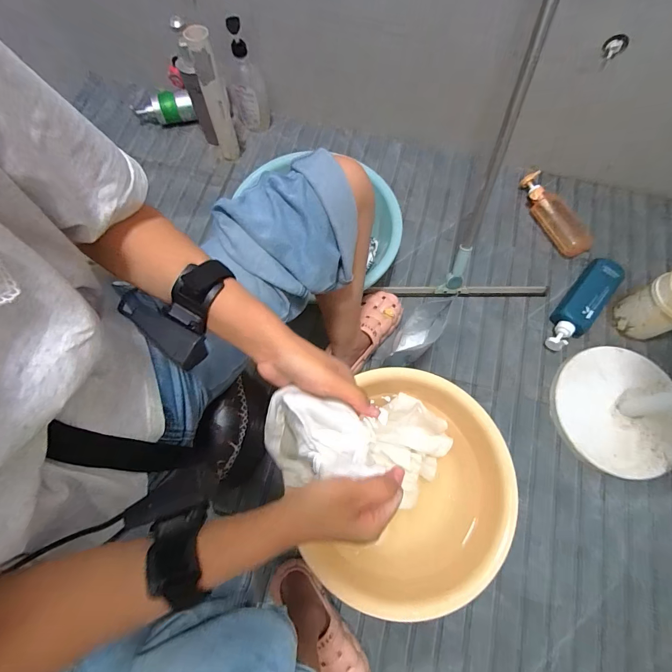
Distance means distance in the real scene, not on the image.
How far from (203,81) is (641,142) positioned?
105.8 cm

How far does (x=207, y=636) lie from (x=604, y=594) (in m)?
0.760

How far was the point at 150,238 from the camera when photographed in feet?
1.019

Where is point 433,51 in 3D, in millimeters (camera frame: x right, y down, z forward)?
(209, -605, 758)

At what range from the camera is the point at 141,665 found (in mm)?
302

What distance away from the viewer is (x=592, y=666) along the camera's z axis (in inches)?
25.26

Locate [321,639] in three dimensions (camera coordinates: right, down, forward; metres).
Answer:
(-0.023, 0.487, 0.571)

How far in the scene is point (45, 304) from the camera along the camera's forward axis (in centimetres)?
25.0

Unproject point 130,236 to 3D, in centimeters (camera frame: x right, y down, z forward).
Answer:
(-17.7, -8.6, 30.7)

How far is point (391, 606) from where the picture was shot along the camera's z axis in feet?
1.464

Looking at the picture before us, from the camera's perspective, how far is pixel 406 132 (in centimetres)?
101.5

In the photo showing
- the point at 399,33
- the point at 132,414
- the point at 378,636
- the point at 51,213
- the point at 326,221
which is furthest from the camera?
the point at 399,33

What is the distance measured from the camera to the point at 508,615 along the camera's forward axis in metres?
0.676

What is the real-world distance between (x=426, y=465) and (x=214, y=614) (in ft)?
1.159

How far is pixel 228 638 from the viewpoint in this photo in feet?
1.084

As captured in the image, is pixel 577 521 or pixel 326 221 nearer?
pixel 326 221

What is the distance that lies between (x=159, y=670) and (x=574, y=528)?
760mm

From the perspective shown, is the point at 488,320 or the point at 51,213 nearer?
the point at 51,213

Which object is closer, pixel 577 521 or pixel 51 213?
pixel 51 213

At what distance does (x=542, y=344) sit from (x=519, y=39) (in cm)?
61.4

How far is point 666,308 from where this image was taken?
74.1 cm

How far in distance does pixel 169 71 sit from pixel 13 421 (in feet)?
3.667

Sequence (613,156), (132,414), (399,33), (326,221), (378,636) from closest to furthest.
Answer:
(132,414) < (326,221) < (378,636) < (399,33) < (613,156)
